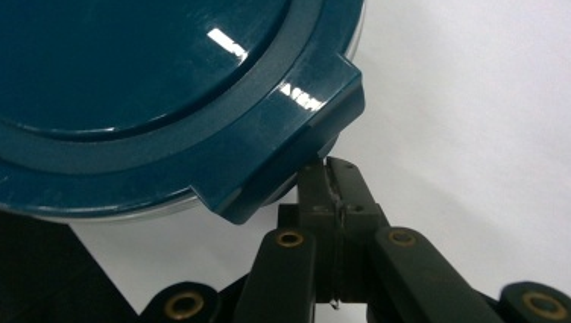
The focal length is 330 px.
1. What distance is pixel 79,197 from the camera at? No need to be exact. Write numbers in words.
Eight centimetres
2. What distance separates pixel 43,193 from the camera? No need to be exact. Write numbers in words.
Eight centimetres
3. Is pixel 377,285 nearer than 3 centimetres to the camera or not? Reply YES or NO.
NO
